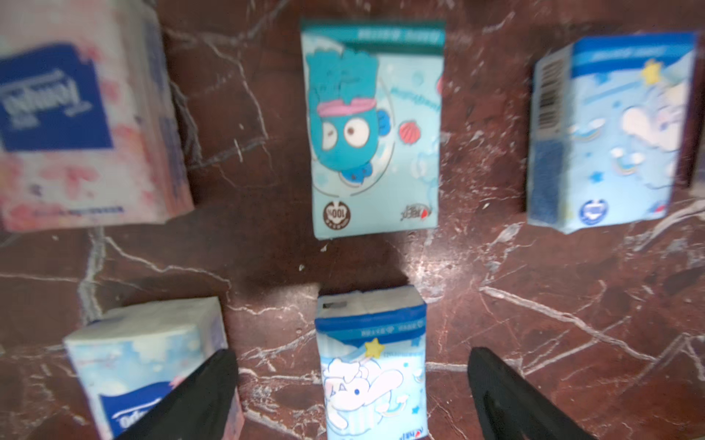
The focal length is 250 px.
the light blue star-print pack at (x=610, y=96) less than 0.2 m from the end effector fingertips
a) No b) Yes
b) Yes
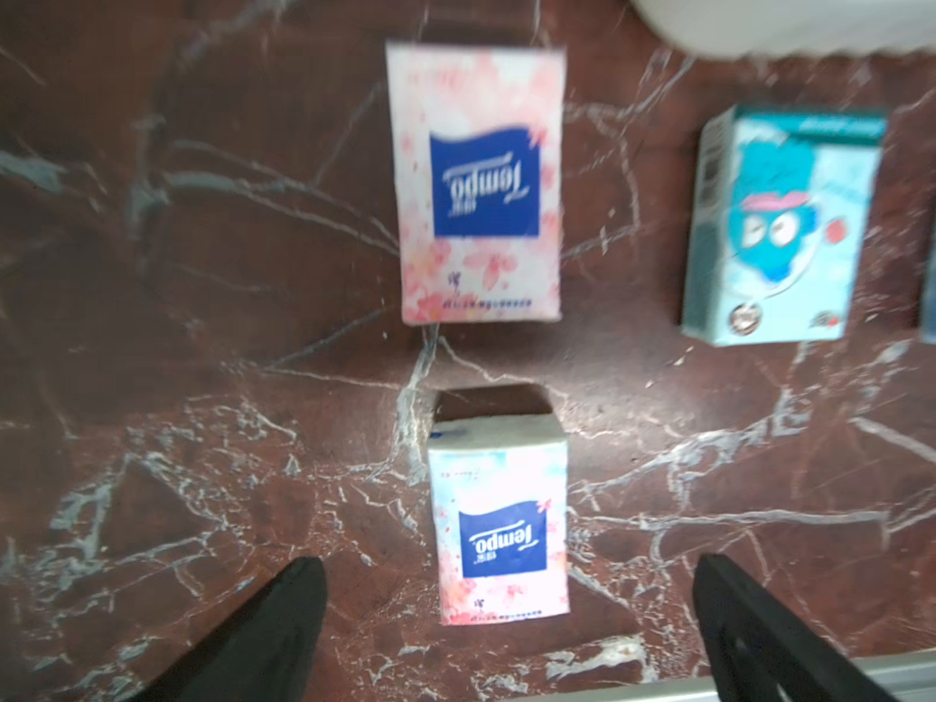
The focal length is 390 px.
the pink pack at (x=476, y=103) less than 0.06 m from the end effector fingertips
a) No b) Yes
a) No
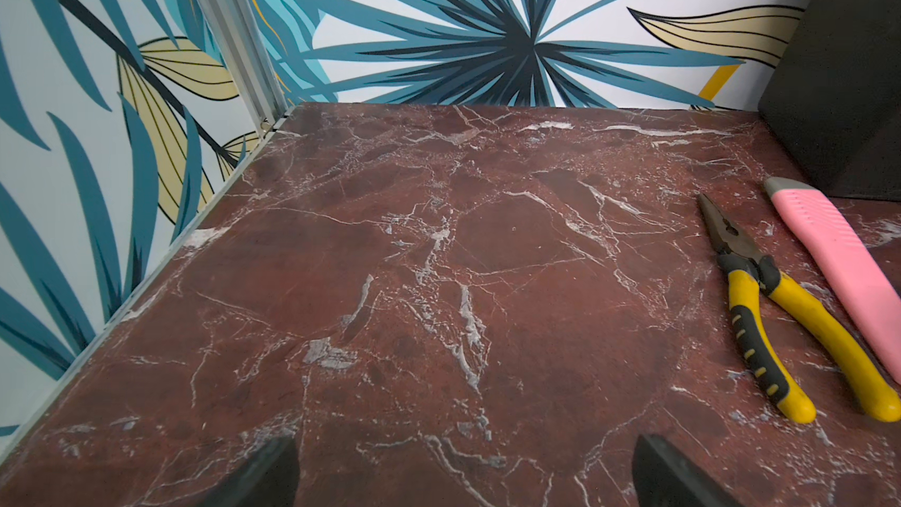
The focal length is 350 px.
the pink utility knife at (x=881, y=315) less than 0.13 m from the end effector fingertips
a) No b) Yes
a) No
